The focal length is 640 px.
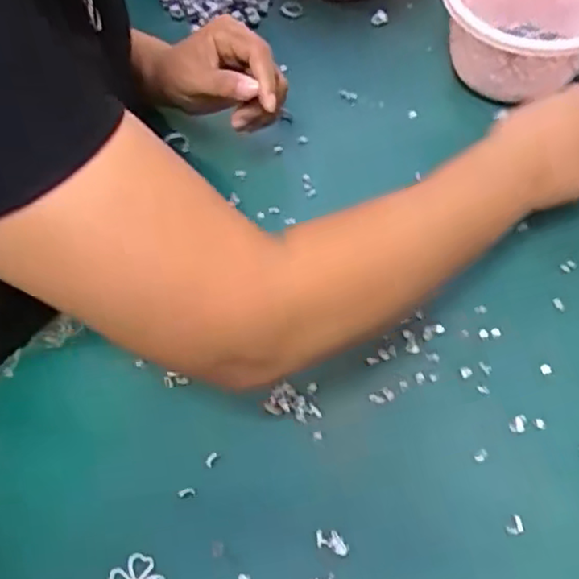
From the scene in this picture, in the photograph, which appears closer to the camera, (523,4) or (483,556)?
(483,556)

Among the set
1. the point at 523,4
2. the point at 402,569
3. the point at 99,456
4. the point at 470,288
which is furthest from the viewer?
the point at 523,4

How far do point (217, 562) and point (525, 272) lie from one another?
0.315 m

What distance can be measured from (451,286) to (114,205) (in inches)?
11.77

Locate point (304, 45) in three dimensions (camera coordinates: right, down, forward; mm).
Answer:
(13, -240, 674)

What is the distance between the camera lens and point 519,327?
1.587 ft

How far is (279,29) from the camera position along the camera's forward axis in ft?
2.269

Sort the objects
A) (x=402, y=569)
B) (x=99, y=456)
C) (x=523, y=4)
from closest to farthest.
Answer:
(x=402, y=569)
(x=99, y=456)
(x=523, y=4)

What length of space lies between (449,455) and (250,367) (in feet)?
0.544

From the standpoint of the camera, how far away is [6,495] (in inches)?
15.86

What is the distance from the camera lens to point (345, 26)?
2.241 ft

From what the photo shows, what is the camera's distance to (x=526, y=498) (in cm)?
40.9

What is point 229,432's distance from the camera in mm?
437

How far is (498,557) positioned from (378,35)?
0.509 m

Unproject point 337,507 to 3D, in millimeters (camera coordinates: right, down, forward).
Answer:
(30, 142, 407)

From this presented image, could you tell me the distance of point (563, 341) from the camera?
477 millimetres

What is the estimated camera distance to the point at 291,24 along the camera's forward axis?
691mm

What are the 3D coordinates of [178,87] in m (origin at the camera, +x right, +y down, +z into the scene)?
(-0.089, -0.158, 0.526)

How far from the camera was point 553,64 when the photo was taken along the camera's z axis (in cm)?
55.4

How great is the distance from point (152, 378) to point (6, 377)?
0.355 feet

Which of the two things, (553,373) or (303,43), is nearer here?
(553,373)

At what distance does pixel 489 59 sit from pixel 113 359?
1.275 ft

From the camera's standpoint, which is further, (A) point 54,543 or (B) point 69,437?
(B) point 69,437
